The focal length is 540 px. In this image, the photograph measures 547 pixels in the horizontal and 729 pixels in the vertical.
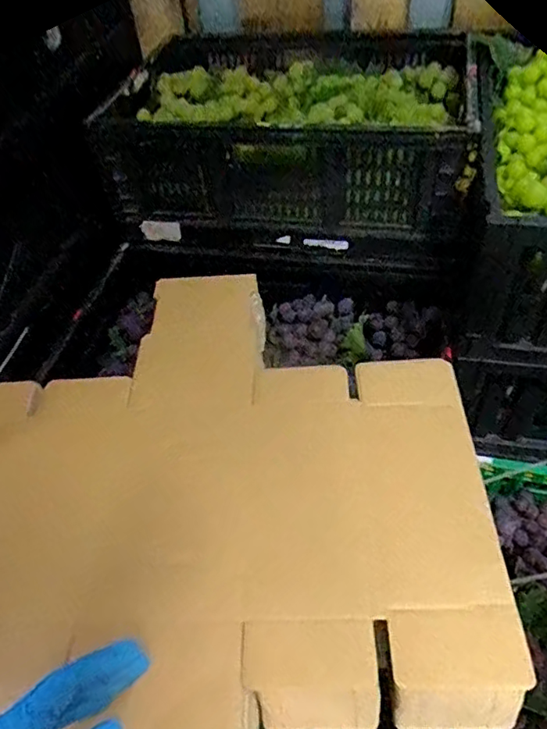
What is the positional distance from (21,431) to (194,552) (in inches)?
9.57

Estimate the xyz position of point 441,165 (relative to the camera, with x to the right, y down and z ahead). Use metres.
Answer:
(0.230, -0.272, 0.740)

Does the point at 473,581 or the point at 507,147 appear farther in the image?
the point at 507,147

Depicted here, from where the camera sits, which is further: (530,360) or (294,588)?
(530,360)

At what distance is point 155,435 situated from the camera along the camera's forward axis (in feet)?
1.88

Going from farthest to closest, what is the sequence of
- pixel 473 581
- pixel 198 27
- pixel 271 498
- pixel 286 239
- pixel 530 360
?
pixel 198 27 → pixel 286 239 → pixel 530 360 → pixel 271 498 → pixel 473 581

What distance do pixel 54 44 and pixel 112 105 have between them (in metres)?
0.11

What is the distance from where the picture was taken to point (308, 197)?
832 millimetres

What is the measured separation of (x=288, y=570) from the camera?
1.563 ft

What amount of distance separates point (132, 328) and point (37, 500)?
429 millimetres

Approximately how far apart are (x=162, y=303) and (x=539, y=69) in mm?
682

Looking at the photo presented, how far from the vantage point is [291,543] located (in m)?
0.49

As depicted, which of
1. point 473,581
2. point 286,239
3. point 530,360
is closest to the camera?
point 473,581

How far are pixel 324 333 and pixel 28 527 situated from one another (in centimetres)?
52.5

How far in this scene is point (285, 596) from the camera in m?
0.46

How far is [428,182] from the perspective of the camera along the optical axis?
0.77m

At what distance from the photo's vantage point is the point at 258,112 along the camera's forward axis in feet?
2.89

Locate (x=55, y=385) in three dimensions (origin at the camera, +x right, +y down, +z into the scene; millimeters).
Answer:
(-246, 24, 609)

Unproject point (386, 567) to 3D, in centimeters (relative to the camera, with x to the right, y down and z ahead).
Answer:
(9.8, 17.6, 46.7)

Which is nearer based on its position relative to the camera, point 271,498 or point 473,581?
point 473,581

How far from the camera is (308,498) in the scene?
0.53 meters

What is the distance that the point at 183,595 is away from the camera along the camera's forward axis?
46.9cm

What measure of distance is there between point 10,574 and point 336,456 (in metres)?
0.33
